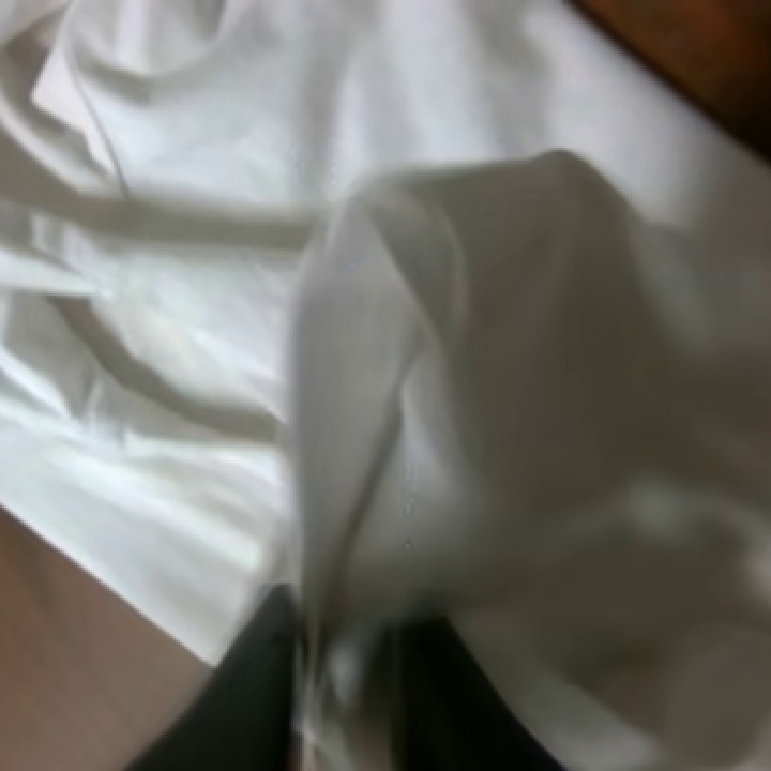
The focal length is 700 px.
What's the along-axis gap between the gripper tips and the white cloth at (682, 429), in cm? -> 7.0
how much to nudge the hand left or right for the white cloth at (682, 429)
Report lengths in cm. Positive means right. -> +7.6
